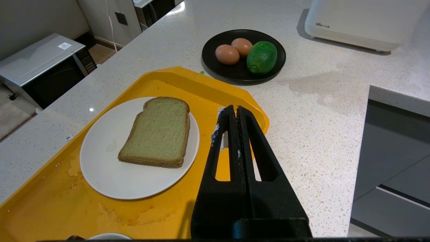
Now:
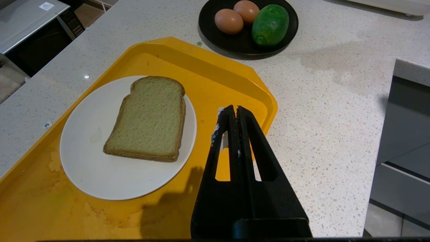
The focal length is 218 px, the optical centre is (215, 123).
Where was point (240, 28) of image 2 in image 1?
[236, 59]
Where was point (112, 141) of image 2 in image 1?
[126, 149]
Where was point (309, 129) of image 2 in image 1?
[297, 142]
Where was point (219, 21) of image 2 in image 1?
[219, 54]
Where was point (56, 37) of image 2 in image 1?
[70, 72]
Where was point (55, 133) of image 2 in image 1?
[76, 144]
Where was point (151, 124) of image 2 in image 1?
[160, 136]
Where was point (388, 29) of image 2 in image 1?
[362, 61]
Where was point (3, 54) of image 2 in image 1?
[20, 86]
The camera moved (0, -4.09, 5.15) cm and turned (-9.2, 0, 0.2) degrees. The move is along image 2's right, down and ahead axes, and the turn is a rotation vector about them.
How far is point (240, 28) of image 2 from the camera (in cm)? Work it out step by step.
Match in image 1: (236, 59)
Lens distortion: small
With the camera's turn undone = (236, 59) rotated by (9.2, 0, -0.2) degrees = (237, 19)
Shift in y = 19 - 28 = -9 px, too small to triangulate
Estimated depth: about 42.6 cm
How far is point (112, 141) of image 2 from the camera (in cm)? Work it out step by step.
Match in image 1: (126, 149)
Lens distortion: small
With the camera's turn undone = (126, 149) rotated by (9.2, 0, -0.2) degrees = (127, 114)
Shift in y = 114 - 141 = -27 px
Pixels from centre = 114 - 123 = -9 px
Depth = (focal length * move down - pixels from centre * move ahead) / shift = (218 * (-4.09) - (-9) * 5.15) / (-27) = (-891.62 - (-46.35)) / (-27) = -845.27 / (-27) = 31.3 cm
